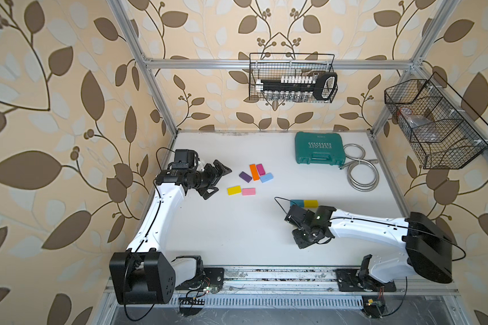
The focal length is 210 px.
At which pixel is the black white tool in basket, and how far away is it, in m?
(288, 88), 0.860 m
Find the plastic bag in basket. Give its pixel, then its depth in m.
(424, 127), 0.706 m
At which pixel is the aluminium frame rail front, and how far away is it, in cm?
(255, 280), 75.6 cm
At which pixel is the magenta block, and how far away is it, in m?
(261, 171), 1.048 m
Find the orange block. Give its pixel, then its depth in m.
(253, 167), 1.066 m
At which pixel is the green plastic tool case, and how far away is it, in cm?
(310, 147), 108.6 cm
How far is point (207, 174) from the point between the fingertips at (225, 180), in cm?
10.7
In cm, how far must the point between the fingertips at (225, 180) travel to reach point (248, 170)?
25.9
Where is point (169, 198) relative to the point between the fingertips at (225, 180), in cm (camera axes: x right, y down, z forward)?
-8.2, 0.3, -30.0
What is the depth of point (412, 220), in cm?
45.5
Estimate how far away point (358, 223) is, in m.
0.53
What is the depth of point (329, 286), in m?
0.73
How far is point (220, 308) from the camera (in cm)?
70.0
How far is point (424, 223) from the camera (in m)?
0.45
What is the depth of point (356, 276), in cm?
74.5
